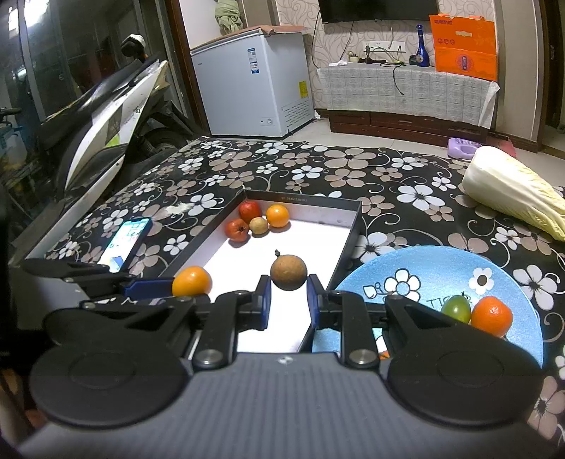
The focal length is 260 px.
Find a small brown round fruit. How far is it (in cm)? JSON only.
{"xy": [289, 271], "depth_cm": 14.4}
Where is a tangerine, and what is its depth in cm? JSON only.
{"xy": [491, 316], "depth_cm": 15.4}
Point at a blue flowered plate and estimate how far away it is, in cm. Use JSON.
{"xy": [428, 274], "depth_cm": 23.3}
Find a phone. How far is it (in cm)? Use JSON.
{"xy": [126, 241], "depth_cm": 38.3}
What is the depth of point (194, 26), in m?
1.784
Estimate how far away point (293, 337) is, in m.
0.223
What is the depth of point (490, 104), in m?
1.090
